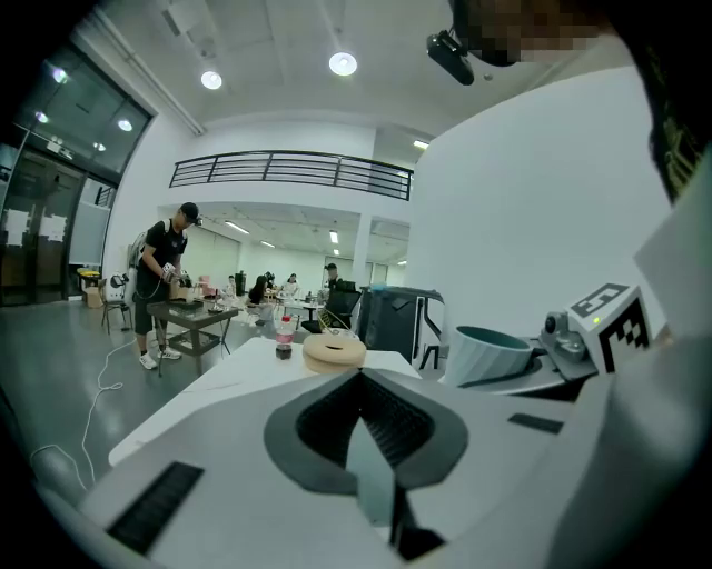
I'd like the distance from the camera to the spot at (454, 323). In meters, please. 1.49m
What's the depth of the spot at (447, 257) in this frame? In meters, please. 1.74m
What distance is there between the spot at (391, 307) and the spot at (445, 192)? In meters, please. 1.68m
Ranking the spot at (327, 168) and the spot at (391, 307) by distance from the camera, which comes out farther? the spot at (327, 168)
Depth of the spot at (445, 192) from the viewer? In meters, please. 1.85m
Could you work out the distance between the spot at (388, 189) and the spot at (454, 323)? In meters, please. 2.88m
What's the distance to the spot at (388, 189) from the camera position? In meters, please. 3.11m
